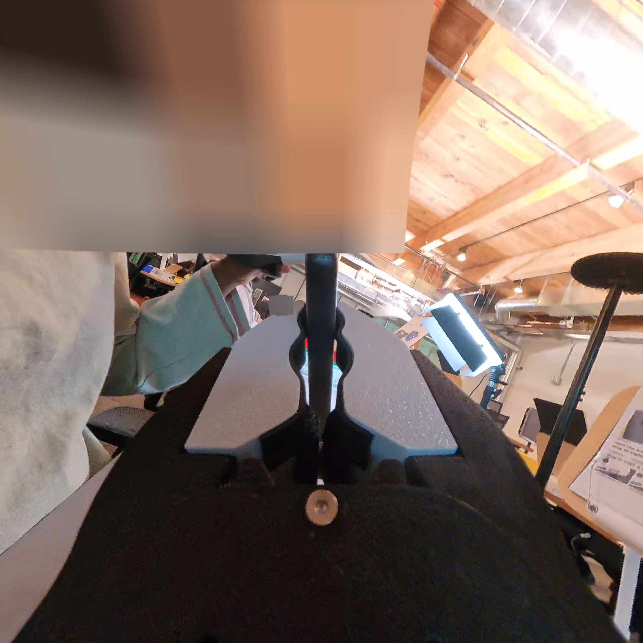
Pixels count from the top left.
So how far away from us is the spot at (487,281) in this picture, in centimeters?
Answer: 454.9
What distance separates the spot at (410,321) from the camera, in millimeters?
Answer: 1556
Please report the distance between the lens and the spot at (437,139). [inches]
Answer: 115.6
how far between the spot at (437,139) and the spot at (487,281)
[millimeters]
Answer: 2577
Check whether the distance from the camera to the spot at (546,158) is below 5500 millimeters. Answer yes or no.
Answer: yes
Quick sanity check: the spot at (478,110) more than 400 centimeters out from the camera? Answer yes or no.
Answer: no
